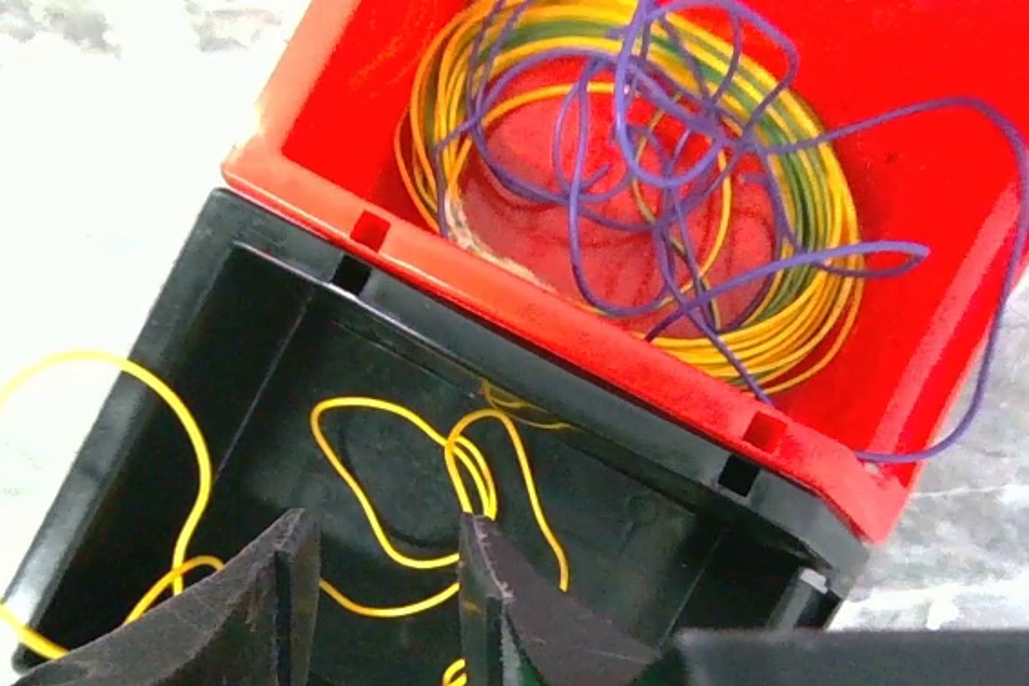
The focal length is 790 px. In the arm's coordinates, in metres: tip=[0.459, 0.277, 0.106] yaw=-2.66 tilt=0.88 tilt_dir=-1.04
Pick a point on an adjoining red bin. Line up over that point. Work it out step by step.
Adjoining red bin: pixel (899, 53)
Where the gripper would land: (419, 497)
Offset right in the image: about 0.121 m
Offset up in the image: about 0.113 m
Image right, in the arm's axes = (cos(yaw), sin(yaw)) = (cos(-2.66), sin(-2.66)) = (-0.886, -0.463)
Image up, in the arm's axes = (-sin(yaw), cos(yaw)) = (0.463, -0.886)
Move = offset right * image right + offset up * image up = 0.121 * (-0.886, -0.463) + 0.113 * (0.463, -0.886) = (-0.055, -0.156) m
Target = tip + move = (0.459, 0.277) + (-0.055, -0.156) = (0.404, 0.121) m
Length of the move = sqrt((-0.055)^2 + (-0.156)^2) = 0.165 m
Already lined up (within 0.02 m)? 0.165 >= 0.02, so no
